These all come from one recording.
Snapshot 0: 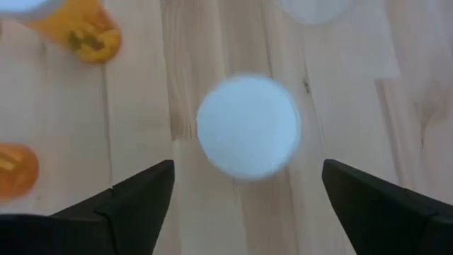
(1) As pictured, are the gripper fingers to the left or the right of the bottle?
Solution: right
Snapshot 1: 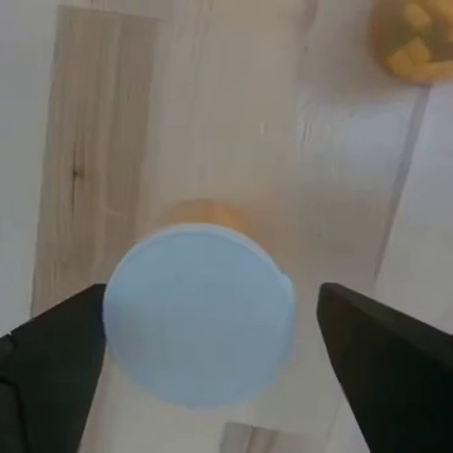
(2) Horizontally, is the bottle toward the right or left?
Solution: right
